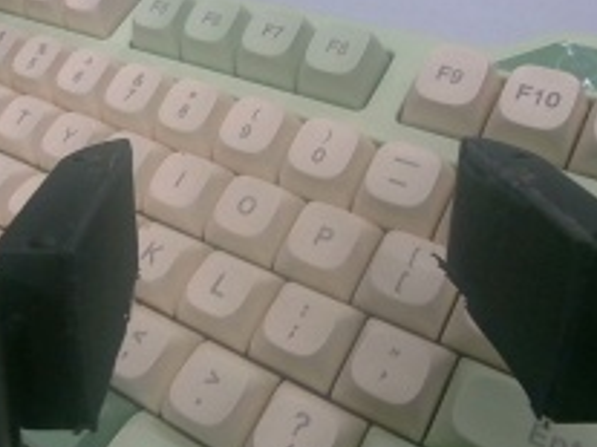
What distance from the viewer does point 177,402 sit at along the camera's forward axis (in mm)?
119

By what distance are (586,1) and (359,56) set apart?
0.325 ft

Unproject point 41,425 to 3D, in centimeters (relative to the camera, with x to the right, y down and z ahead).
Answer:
(-3.2, 2.5, 7.7)

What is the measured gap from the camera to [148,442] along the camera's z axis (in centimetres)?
11.7

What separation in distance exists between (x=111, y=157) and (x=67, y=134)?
0.075 meters

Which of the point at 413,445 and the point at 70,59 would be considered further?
the point at 70,59

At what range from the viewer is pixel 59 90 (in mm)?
169

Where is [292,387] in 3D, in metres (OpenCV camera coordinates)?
(-0.001, 0.031, 0.119)

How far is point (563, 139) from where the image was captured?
0.434 feet

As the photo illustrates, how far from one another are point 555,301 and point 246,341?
0.217ft

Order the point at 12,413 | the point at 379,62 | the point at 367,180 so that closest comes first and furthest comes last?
the point at 12,413 → the point at 367,180 → the point at 379,62

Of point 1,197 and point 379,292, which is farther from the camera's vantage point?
point 1,197

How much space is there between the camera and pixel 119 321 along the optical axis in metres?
0.091

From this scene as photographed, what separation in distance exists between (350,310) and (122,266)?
1.93 inches

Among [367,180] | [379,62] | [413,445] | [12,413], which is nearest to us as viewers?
[12,413]

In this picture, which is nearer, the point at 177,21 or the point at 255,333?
the point at 255,333

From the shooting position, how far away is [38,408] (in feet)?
0.248

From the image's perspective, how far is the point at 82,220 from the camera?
7.7cm

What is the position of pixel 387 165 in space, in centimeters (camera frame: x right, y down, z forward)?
(1.9, -1.2, 13.5)

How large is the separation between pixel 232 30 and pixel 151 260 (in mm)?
67

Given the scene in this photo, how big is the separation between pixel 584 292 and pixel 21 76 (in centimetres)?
16.0

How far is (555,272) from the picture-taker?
78 millimetres

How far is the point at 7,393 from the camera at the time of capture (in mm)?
60
